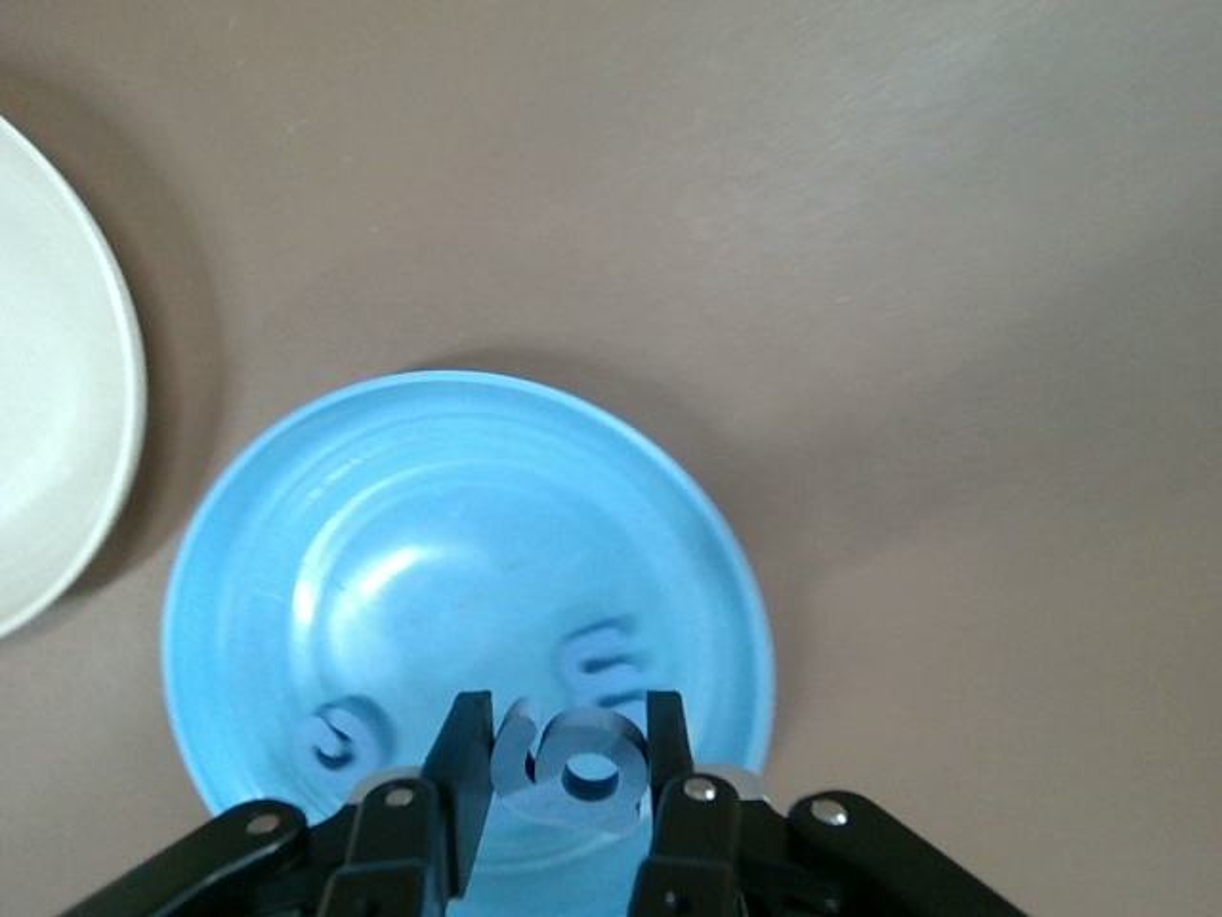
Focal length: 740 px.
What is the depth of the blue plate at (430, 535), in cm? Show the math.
Physical span ≈ 19.2 cm
Opposite edges: (165, 620), (741, 552)
Span in the image = sqrt((741 - 165)^2 + (620 - 552)^2) = 580 px
Distance from the camera = focal length * physical span / span in the image = 740 * 19.2 / 580 = 24.5 cm
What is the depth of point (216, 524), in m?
0.244
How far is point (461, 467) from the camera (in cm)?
25.1
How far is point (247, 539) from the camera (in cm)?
25.3
